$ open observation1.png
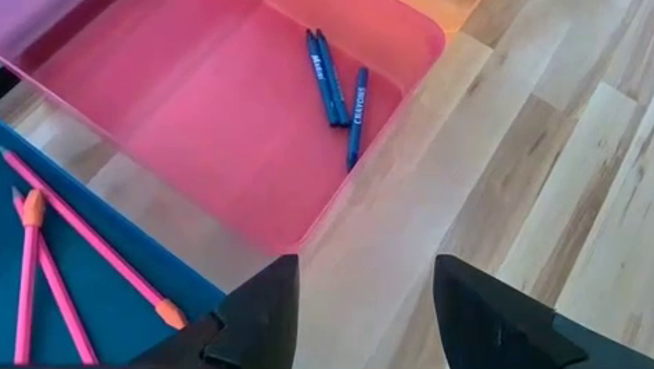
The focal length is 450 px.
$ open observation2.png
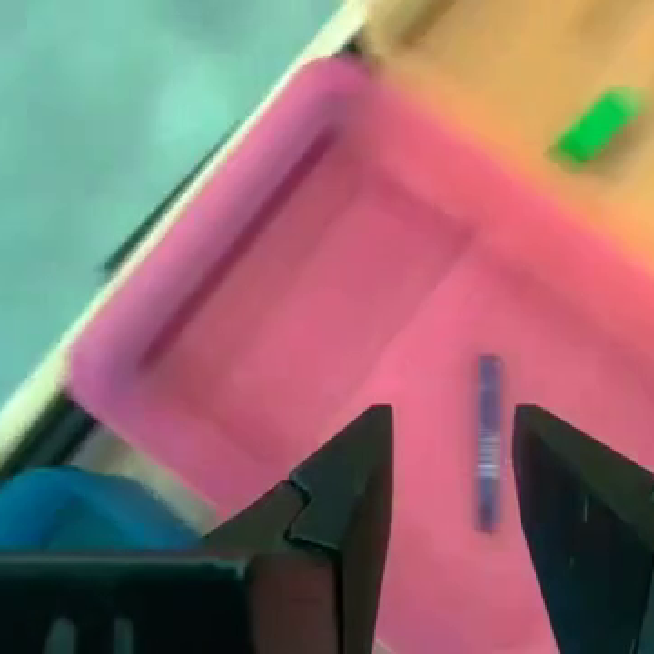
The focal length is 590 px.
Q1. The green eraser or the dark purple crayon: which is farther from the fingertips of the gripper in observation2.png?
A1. The green eraser

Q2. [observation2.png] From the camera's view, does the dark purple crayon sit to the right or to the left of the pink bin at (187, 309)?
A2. Right

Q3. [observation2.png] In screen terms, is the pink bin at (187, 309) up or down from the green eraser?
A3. Down

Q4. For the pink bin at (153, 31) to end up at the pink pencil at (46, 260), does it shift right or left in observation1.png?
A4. Left

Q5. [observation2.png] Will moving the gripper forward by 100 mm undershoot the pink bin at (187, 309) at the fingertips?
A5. Yes

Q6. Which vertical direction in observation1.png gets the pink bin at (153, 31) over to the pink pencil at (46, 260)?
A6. Down

